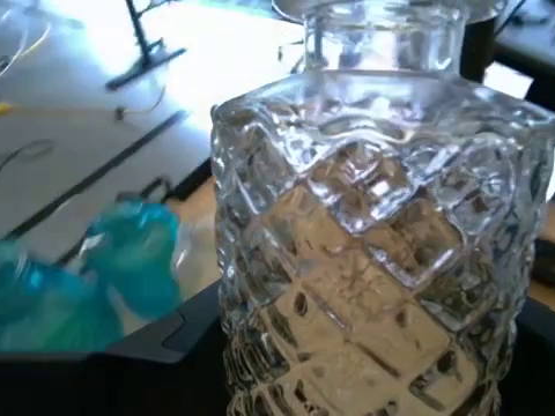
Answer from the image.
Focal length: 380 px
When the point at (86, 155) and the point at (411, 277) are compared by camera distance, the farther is the point at (86, 155).
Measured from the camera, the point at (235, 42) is 3.0 m away.
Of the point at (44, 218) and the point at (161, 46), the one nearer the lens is the point at (44, 218).
